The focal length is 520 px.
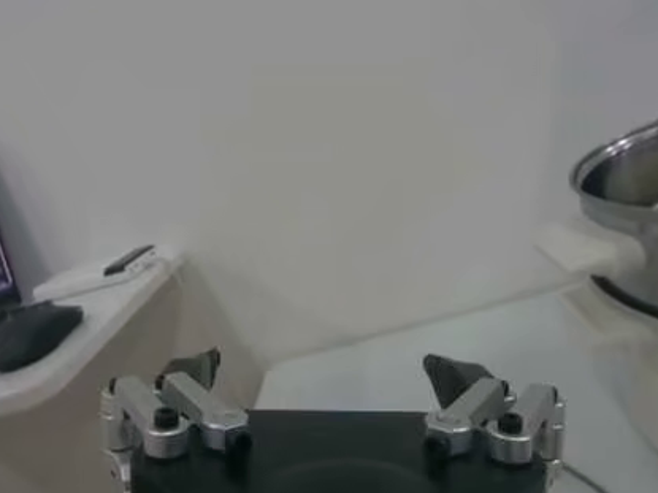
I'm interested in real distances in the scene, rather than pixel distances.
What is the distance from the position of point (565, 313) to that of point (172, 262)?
1.607ft

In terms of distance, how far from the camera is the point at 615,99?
64.1cm

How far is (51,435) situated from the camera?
2.808 feet

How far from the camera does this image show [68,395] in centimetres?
82.8

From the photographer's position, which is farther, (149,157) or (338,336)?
(338,336)

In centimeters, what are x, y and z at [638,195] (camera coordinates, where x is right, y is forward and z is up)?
(26.2, 45.2, 4.3)

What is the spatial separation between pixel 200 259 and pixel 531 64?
50.2 centimetres

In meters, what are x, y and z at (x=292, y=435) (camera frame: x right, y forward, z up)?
(-0.011, 0.161, -0.058)

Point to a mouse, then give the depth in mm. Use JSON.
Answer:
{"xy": [37, 335], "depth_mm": 480}

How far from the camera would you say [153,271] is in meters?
0.659

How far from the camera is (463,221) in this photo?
695mm

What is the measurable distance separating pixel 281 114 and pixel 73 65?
0.288 meters

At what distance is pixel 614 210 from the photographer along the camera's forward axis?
0.344 metres

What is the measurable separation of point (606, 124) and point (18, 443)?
3.350 ft

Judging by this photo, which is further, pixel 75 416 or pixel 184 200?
pixel 75 416

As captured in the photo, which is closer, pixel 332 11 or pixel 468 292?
pixel 332 11

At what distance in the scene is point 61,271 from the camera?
2.497ft

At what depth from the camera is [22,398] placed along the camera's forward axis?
1.366 feet
